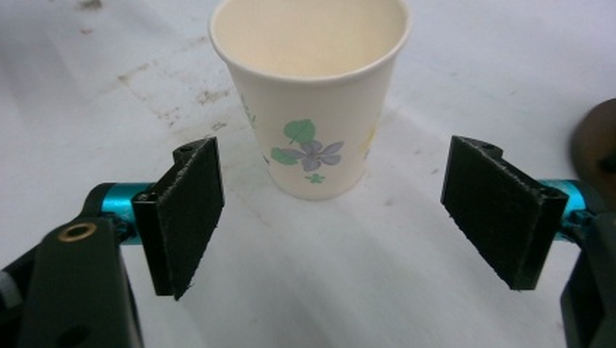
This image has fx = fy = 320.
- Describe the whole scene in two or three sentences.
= A pale paper cup decorated with a purple flower and green leaves stands on a whitish, marked surface. Two black gripper jaws with shiny teal parts reach in from the left and right. Part of a dark brown rounded object shows at the right edge.
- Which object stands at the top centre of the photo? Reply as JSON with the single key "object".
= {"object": "paper cup"}
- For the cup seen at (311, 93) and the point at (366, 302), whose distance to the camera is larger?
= point at (366, 302)
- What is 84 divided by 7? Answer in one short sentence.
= 84 divided by 7 is 12.
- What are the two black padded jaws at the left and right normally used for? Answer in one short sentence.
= They are used for gripping and holding objects.
